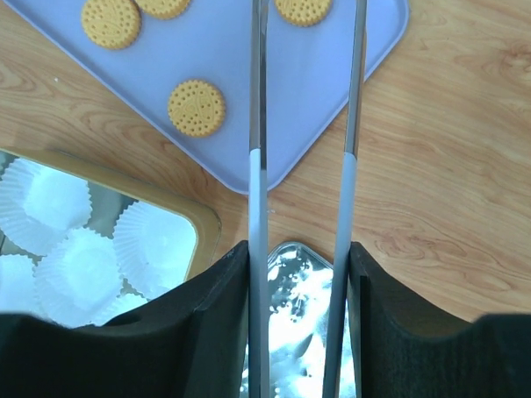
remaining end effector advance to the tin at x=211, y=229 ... 103mm
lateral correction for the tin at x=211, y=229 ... Left
